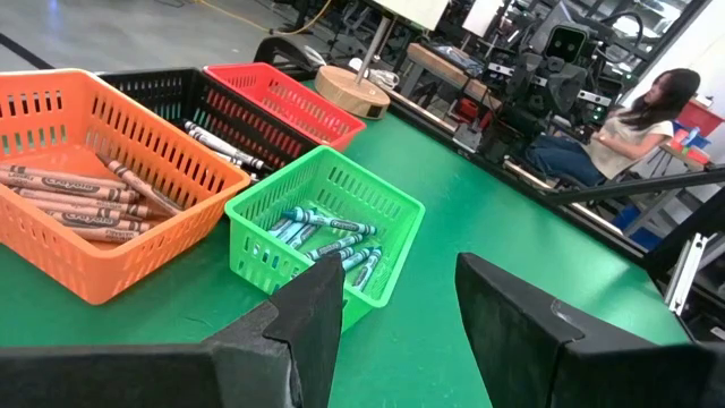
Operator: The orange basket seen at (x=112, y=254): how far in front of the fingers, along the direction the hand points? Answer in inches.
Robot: Close to 2.2 inches.
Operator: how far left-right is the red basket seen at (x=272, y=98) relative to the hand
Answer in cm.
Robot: 13.2 centimeters to the left or so.
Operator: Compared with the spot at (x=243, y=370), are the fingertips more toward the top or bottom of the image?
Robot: The fingertips are closer to the top edge than the spot at (x=243, y=370).
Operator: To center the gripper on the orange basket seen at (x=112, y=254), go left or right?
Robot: That's left.
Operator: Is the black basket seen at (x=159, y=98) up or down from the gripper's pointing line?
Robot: For pointing at the black basket seen at (x=159, y=98), the required vertical shift in the gripper's own frame is up.
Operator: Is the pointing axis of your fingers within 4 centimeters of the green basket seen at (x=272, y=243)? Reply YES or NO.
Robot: NO
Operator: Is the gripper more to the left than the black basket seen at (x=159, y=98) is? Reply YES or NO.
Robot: NO
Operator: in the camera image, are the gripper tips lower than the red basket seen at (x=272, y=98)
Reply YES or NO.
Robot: YES.
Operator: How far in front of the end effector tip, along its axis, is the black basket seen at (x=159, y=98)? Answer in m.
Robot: The black basket seen at (x=159, y=98): 0.258 meters.
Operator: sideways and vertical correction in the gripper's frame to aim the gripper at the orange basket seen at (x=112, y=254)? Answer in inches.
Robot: Shift 5.1 inches to the left and 0.9 inches down.
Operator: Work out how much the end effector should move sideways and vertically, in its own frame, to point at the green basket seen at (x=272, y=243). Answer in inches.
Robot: Aligning the claw with the green basket seen at (x=272, y=243) in the tool frame takes 2.6 inches to the left and 1.6 inches down.
